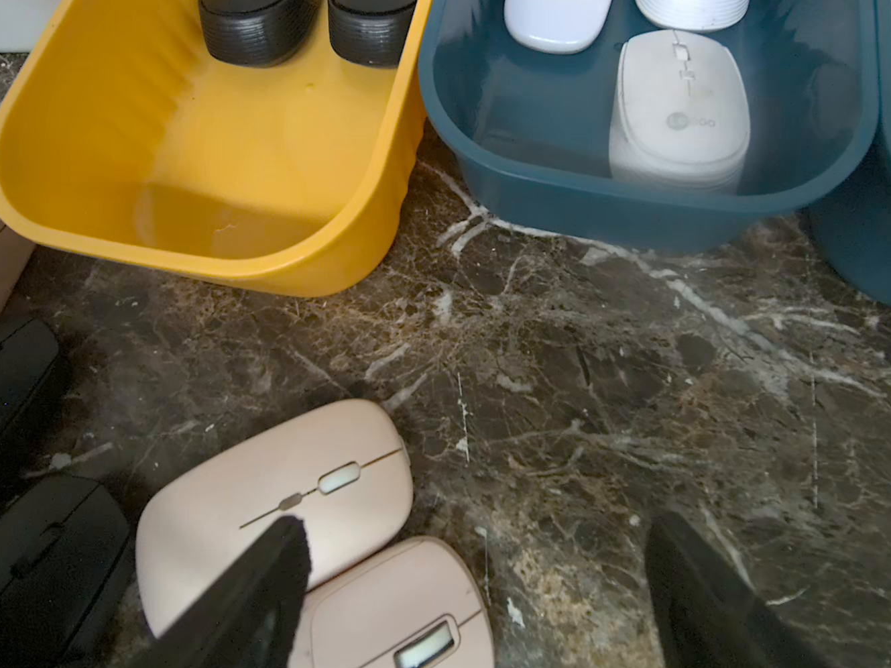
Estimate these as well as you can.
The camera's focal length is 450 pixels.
gripper advance to level with the yellow box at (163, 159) ... 182 millimeters
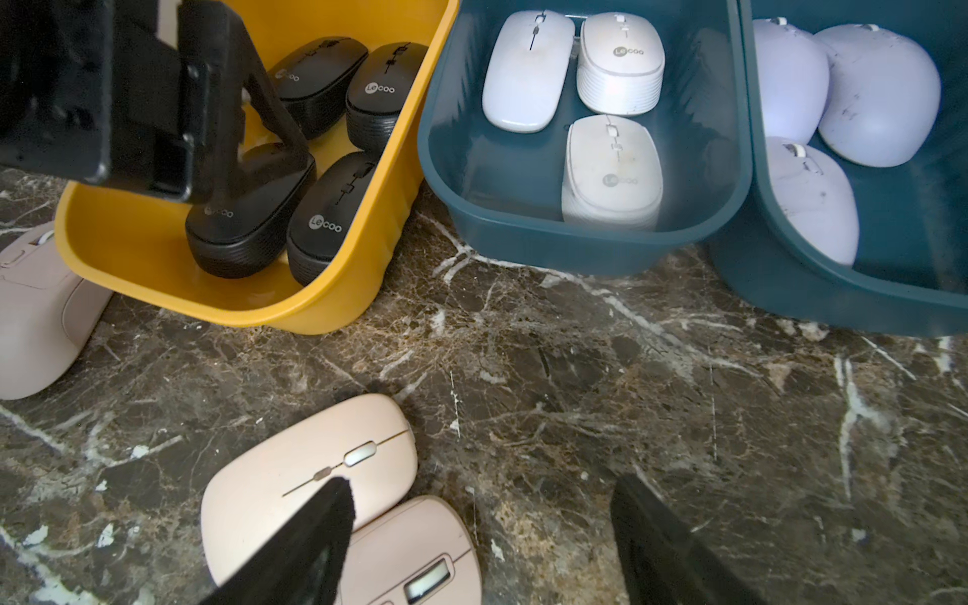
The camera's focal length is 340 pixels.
gripper advance to level with the black mouse at (327, 208) ... 139 millimeters
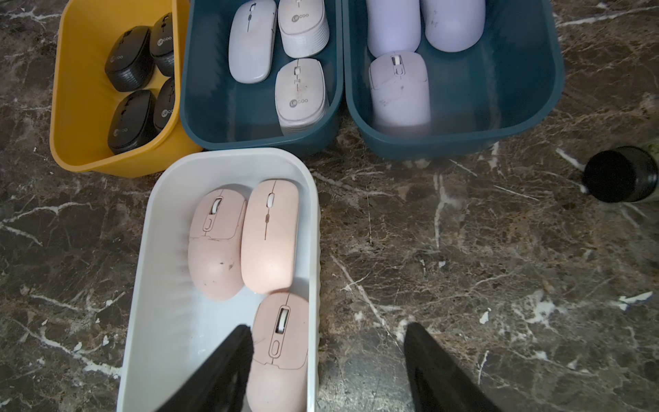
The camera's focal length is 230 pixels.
gripper advance to level with the white tray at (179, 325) ... 98 millimeters
